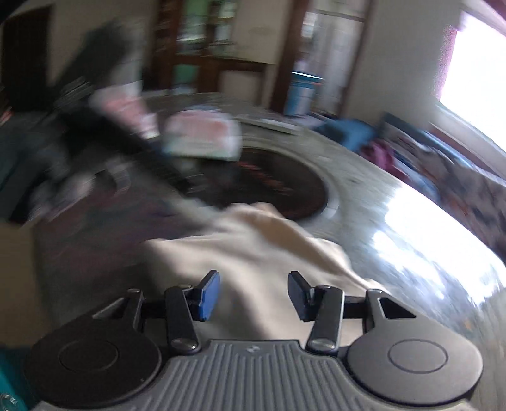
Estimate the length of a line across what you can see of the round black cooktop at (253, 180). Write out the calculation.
True span: about 21.0 cm
Edges: (201, 172), (327, 192)
Span in pixels = sqrt((327 - 201)^2 + (192 - 172)^2) = 128 px
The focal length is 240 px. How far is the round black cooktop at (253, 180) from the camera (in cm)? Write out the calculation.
Depth = focal length * true span / span in pixels = 240 * 21.0 / 128 = 39.4 cm
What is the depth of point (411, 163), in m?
1.374
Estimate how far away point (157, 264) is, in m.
0.191
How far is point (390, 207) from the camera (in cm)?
39.5
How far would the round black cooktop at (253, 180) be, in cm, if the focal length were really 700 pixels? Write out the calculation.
Depth = focal length * true span / span in pixels = 700 * 21.0 / 128 = 114.8 cm
